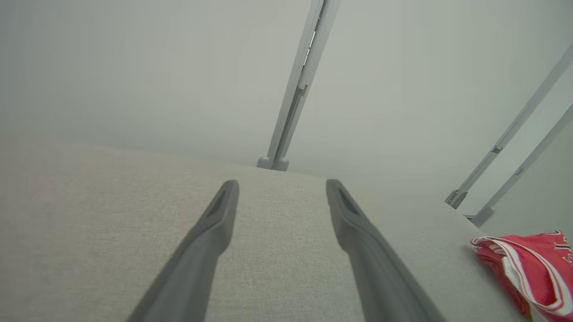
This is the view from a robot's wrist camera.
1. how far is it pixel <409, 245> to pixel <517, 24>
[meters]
The distance is about 0.882 meters.
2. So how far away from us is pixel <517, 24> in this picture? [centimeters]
Somewhere near 68.2 centimeters.
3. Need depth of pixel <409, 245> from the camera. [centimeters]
The camera is 35.2 centimeters from pixel <409, 245>.
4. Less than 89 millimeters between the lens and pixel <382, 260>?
Yes
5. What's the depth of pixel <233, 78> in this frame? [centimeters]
58.8 centimeters or so.
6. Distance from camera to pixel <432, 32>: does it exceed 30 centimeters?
Yes
